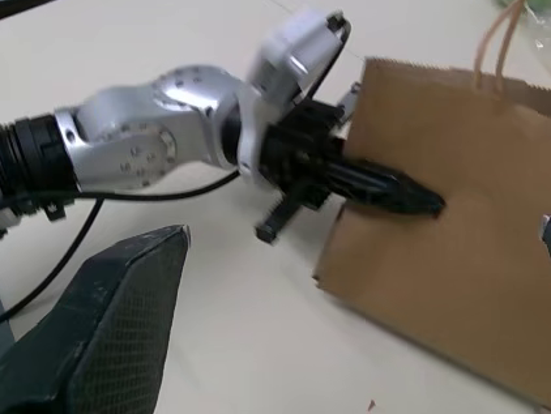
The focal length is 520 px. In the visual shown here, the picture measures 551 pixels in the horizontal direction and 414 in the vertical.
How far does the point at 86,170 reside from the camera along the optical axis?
12.02 inches

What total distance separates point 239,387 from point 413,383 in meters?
0.109

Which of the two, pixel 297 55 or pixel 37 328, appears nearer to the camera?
pixel 37 328

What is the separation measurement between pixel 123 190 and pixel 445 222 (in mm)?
195

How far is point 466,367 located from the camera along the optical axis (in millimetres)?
321

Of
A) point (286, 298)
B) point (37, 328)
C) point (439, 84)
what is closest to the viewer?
point (37, 328)

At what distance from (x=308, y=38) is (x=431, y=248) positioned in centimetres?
13.5

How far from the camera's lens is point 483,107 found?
0.251 meters

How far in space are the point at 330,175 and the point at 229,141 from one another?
0.069 m

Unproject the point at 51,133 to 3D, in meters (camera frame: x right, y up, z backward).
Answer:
(-0.127, 0.042, -0.300)

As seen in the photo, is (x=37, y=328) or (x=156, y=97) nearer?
(x=37, y=328)

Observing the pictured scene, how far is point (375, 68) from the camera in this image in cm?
26.7

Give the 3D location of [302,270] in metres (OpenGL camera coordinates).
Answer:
(0.020, -0.046, -0.379)

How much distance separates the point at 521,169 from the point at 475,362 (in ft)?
0.378

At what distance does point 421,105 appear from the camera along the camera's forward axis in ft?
0.868

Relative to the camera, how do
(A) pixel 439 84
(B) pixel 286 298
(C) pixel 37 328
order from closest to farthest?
(C) pixel 37 328
(A) pixel 439 84
(B) pixel 286 298

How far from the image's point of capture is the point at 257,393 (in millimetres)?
329

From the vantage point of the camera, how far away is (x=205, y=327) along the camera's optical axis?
1.179ft

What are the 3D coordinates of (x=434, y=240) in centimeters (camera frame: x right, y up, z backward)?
(8.9, -1.9, -28.6)

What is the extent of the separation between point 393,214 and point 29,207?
8.18 inches

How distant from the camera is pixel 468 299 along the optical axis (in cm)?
28.3

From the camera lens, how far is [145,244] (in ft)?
0.286

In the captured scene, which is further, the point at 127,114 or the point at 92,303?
the point at 127,114
